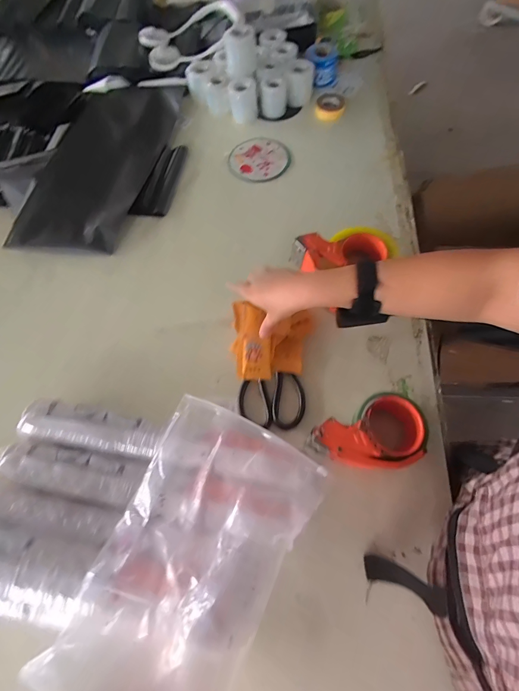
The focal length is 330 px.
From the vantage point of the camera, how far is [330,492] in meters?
0.484

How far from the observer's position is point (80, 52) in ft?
3.077

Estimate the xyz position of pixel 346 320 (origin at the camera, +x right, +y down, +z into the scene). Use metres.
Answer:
(0.124, -0.035, 0.471)

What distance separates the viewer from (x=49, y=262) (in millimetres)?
647

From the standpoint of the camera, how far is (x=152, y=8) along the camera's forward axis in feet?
3.566

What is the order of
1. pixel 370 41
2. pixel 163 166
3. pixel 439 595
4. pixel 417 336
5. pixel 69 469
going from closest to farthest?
pixel 439 595 < pixel 69 469 < pixel 417 336 < pixel 163 166 < pixel 370 41

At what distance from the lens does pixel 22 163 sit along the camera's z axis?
70.1 centimetres

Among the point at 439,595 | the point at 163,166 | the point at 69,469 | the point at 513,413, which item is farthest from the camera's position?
the point at 513,413

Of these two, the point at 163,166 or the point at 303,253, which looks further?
the point at 163,166

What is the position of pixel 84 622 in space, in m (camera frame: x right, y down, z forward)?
(-0.177, 0.281, 0.336)

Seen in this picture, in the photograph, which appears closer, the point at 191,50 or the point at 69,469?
the point at 69,469

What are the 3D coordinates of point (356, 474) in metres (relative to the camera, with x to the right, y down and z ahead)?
(0.145, 0.192, 0.494)

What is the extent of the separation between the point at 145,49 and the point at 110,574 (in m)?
1.166

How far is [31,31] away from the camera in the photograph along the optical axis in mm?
930

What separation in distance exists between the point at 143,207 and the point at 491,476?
0.726 metres

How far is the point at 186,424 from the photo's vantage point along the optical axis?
0.442 m

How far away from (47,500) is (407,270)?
54.8cm

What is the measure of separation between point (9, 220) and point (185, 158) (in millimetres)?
395

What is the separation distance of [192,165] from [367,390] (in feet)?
2.042

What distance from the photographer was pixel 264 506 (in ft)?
1.341

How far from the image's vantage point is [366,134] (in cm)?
76.7

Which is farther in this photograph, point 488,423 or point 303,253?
point 488,423

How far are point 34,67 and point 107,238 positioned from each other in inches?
27.89
